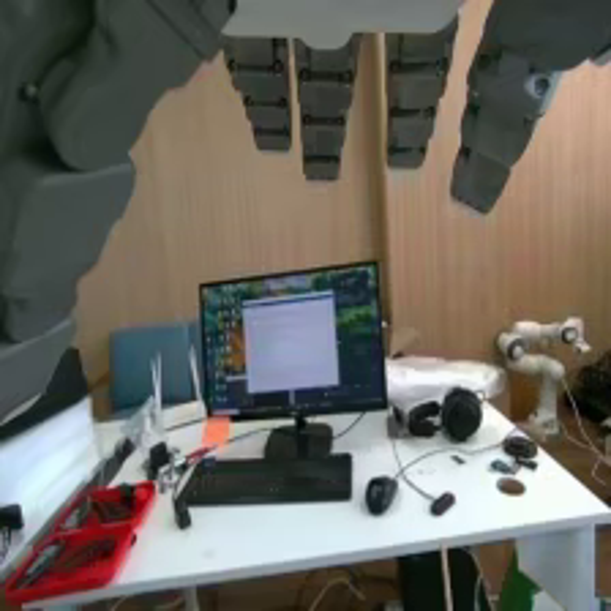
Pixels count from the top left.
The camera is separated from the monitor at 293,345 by 44 inches.
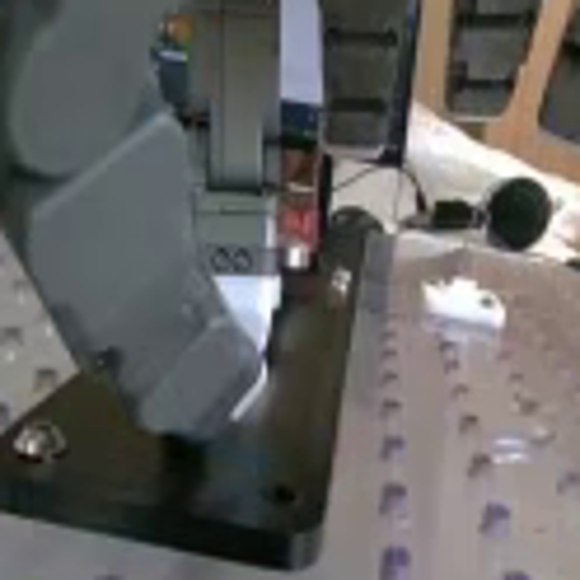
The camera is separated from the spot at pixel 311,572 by 5 inches.
